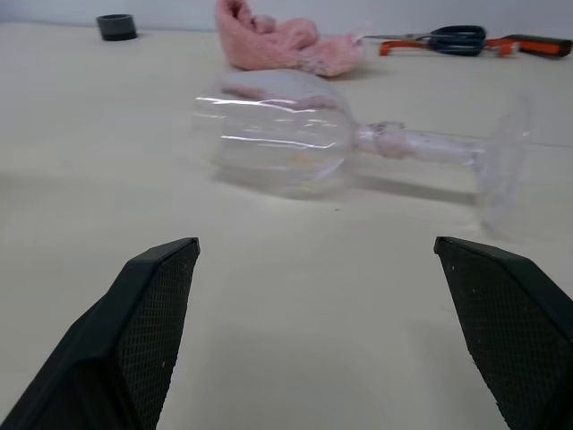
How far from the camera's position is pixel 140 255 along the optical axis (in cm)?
8.1

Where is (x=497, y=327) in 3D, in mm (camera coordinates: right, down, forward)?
(45, 23, 75)

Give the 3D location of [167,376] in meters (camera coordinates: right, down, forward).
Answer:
(-0.025, 0.034, 0.076)

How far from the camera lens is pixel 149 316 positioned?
0.224ft

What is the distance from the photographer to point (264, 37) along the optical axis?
417 mm

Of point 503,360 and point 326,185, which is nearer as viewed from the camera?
point 503,360

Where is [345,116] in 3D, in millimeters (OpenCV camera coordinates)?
(35, -59, 208)

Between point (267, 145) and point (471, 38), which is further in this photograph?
point (471, 38)

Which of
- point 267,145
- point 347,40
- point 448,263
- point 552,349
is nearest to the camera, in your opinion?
point 552,349

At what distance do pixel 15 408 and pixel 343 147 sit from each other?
18.7 centimetres

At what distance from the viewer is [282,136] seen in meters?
0.21

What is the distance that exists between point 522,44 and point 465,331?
1.855 ft

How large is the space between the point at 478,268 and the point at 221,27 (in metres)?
0.42

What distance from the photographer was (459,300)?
0.09 meters

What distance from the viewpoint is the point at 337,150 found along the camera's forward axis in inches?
8.27

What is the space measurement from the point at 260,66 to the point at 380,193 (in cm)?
26.3

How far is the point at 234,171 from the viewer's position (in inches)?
9.45

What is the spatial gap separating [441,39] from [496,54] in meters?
0.08

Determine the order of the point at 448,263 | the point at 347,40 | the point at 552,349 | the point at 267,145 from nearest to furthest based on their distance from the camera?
the point at 552,349, the point at 448,263, the point at 267,145, the point at 347,40

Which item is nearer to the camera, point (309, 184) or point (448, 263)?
point (448, 263)

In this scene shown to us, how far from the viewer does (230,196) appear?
0.23 meters

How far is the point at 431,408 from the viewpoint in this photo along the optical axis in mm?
97
